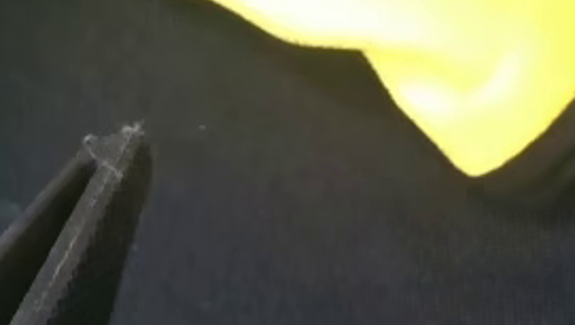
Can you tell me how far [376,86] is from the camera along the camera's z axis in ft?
0.756

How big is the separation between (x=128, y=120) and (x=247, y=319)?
0.083 meters

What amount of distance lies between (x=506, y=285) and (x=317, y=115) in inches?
3.28

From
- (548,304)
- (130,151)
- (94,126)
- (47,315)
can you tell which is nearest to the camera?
(47,315)

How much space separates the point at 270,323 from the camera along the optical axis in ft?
0.759

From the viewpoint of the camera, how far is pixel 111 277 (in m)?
0.109

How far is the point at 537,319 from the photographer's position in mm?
209

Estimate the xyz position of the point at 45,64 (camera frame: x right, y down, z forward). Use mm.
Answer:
(-89, -36, 264)

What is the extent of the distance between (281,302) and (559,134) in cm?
10.6

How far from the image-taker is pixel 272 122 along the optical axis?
0.238m

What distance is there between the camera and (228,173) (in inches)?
9.48

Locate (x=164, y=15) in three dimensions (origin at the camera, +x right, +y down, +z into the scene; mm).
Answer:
(-43, -52, 253)

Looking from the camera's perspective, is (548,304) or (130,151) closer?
(130,151)

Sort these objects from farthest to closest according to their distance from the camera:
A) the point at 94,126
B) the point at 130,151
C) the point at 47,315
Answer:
1. the point at 94,126
2. the point at 130,151
3. the point at 47,315

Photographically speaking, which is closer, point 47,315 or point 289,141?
point 47,315

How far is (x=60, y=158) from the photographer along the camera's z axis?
0.258 metres

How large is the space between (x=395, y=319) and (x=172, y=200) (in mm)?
87

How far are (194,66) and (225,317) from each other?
88 millimetres

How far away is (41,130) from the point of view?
0.262 meters

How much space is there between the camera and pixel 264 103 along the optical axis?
0.240 meters

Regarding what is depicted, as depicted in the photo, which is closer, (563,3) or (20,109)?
(563,3)

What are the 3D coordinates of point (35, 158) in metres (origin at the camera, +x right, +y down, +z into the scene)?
(-0.092, -0.001, 0.261)

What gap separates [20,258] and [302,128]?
148 mm
